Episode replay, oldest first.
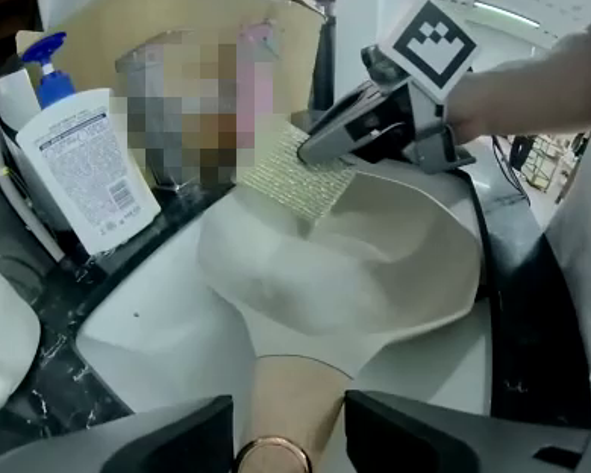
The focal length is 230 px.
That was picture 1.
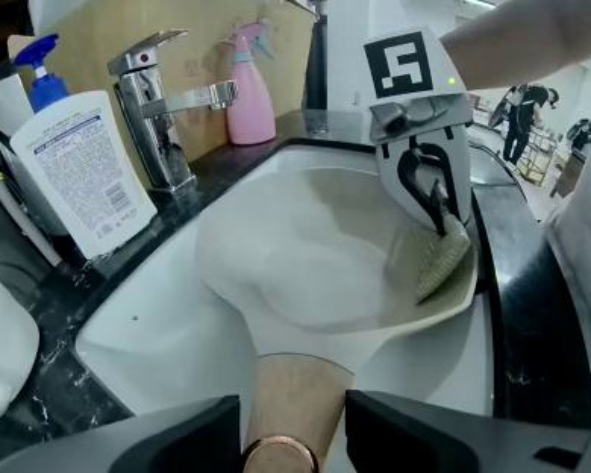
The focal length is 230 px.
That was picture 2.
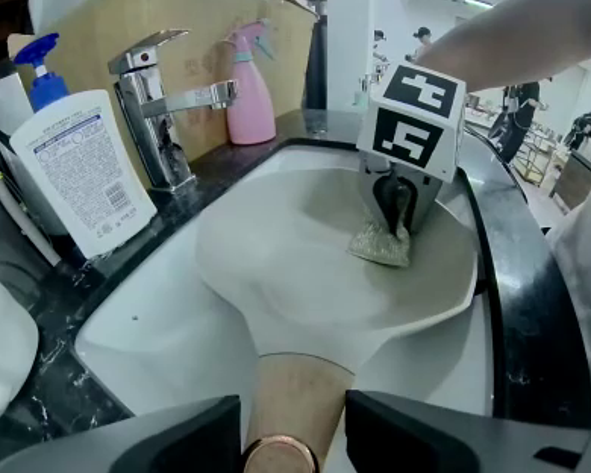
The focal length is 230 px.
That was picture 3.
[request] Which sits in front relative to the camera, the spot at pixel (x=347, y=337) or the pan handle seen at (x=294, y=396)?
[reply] The pan handle seen at (x=294, y=396).
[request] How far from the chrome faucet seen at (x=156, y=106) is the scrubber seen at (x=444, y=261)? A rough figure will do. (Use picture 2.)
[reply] Approx. 32 centimetres.
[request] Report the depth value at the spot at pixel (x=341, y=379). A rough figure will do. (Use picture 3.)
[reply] Approx. 10 centimetres.
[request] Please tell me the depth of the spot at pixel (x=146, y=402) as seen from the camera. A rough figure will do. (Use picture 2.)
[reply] Approx. 11 centimetres.
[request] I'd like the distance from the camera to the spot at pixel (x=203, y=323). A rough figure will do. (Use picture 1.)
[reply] Approx. 21 centimetres.
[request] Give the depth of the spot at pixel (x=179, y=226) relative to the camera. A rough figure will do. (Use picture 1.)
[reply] Approx. 24 centimetres.
